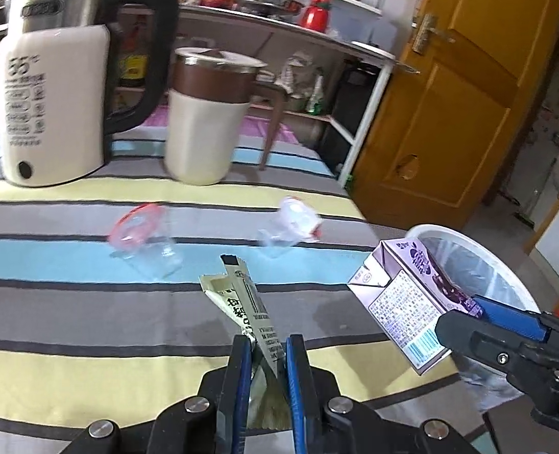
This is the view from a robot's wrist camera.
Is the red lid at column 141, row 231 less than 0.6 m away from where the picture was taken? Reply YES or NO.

YES

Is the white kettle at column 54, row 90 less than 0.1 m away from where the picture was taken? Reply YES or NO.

NO

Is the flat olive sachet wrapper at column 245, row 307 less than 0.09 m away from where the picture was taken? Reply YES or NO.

NO

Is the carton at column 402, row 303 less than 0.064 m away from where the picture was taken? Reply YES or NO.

NO

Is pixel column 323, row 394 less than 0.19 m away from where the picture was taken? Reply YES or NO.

YES

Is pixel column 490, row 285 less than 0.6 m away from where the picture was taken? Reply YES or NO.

YES

